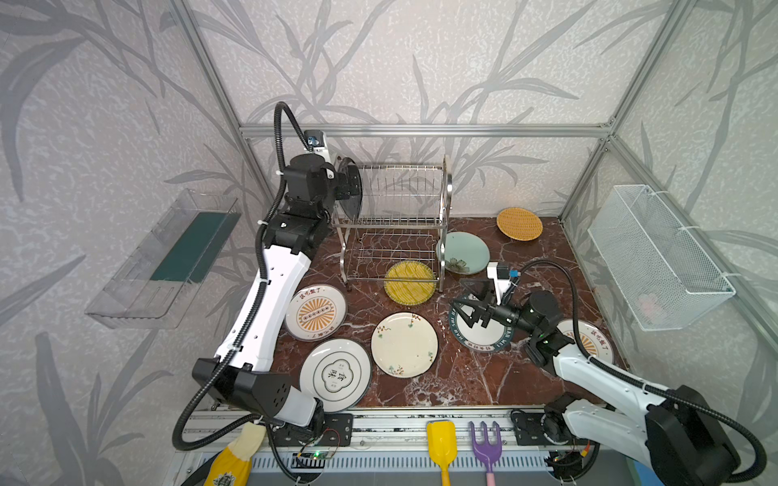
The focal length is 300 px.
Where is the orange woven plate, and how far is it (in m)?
(515, 222), 1.231 m
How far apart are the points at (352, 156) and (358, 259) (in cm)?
37.3
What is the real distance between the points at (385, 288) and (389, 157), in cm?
46.7
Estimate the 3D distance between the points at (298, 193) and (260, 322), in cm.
20.8
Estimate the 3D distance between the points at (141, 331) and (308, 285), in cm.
44.2
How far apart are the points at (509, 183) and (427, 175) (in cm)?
32.8
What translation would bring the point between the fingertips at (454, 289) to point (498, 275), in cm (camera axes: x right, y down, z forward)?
8.5, -4.3, -7.4
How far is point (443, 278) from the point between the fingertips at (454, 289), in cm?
22.4
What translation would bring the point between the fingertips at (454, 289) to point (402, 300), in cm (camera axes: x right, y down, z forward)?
-13.6, 7.3, 24.4
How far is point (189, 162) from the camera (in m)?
0.787
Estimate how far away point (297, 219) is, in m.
0.498
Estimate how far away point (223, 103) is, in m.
0.878
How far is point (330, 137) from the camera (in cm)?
100.5
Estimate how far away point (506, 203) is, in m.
1.252
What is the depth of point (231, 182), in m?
0.966
